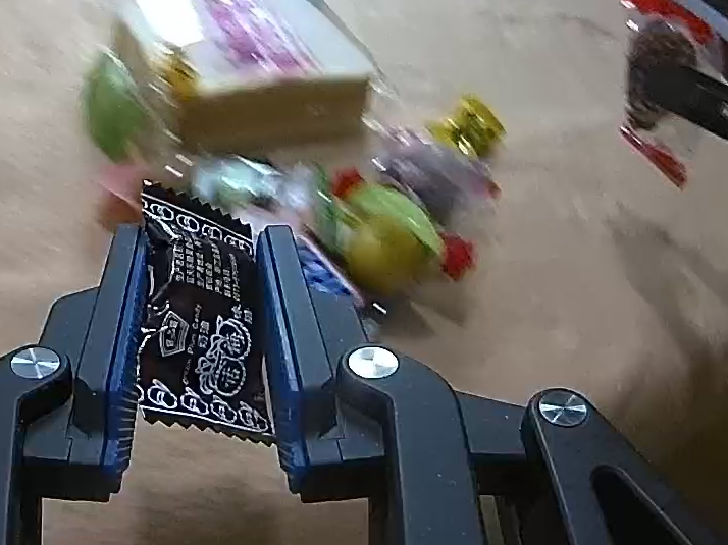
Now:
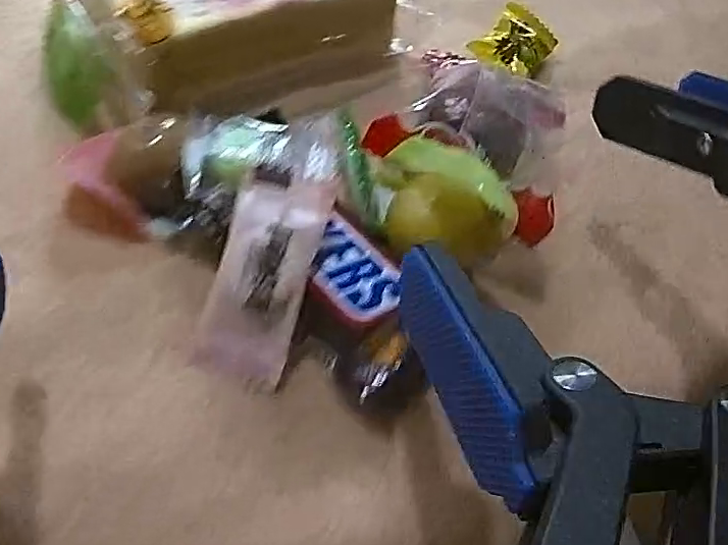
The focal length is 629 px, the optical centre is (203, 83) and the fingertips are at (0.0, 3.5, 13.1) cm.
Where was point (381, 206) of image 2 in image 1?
[343, 237]
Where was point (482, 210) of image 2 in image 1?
[417, 245]
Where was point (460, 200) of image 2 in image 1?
[401, 236]
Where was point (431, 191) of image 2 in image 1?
[380, 227]
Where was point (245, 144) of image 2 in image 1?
[242, 179]
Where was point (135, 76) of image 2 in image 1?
[165, 123]
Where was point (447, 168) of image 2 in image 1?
[392, 210]
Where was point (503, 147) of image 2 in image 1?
[439, 202]
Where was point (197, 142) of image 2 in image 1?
[206, 174]
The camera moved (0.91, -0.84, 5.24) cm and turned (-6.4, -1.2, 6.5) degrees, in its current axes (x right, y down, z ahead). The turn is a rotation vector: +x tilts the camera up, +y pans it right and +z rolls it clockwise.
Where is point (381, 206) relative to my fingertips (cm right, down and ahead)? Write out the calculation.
Match in image 1: (343, 237)
Lens distortion: small
Without the rotation = (343, 237) rotated by (6.4, 1.2, -6.5) degrees = (366, 148)
Shift in y = 148 - 206 = -58 px
Pixels from centre = 148 - 83 = 65 px
Depth = (focal length × move down - pixels from centre × move ahead) / shift = (629 × (-0.84) - 65 × 5.24) / (-58) = (-528.36 - 340.6) / (-58) = -868.96 / (-58) = 15.0 cm
Right of the camera ≈ 4.4 cm
Down from the camera ≈ 3.1 cm
From the fingertips = (right, down, depth) - fingertips = (4.4, 3.1, 15.0) - (0.0, 3.5, 13.1) = (4.4, -0.4, 1.9) cm
Between the fingers? no
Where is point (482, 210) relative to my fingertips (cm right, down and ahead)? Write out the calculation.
Match in image 1: (417, 245)
Lens distortion: large, but it mostly cancels out here
Without the rotation = (417, 245) rotated by (6.4, 1.2, -6.5) degrees = (440, 148)
Shift in y = 148 - 210 = -62 px
Pixels from centre = 148 - 83 = 65 px
Depth = (focal length × move down - pixels from centre × move ahead) / shift = (629 × (-0.84) - 65 × 5.24) / (-62) = (-528.36 - 340.6) / (-62) = -868.96 / (-62) = 14.0 cm
Right of the camera ≈ 6.8 cm
Down from the camera ≈ 3.1 cm
From the fingertips = (right, down, depth) - fingertips = (6.8, 3.1, 14.0) - (0.0, 3.5, 13.1) = (6.8, -0.4, 0.9) cm
Between the fingers? no
